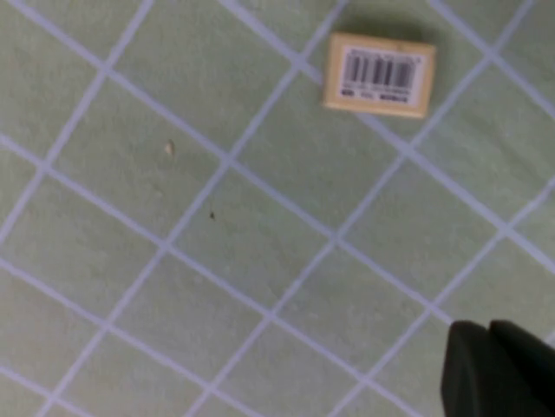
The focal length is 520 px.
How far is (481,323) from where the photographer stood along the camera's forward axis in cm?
21.4

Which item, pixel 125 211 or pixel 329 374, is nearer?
pixel 125 211

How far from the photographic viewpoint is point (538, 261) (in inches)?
8.14

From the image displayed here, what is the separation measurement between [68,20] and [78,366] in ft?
0.425

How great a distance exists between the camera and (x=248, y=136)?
18.8 centimetres

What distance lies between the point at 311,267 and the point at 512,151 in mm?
85

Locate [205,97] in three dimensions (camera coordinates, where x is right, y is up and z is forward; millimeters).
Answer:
(-25, 42, 183)

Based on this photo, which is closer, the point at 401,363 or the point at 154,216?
the point at 154,216

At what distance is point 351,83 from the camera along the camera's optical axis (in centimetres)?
17.7

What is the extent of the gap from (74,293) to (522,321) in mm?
177

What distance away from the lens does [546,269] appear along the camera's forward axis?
20.8 centimetres

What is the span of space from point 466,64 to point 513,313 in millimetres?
100

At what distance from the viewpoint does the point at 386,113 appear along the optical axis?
18.2cm

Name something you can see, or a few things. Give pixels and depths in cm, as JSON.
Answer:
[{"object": "eraser", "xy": [380, 76], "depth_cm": 17.7}]

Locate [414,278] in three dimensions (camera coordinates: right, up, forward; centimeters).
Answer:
(5.4, -2.3, 20.7)

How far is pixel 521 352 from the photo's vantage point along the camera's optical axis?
3.91 inches

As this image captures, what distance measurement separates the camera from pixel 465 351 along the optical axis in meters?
0.102
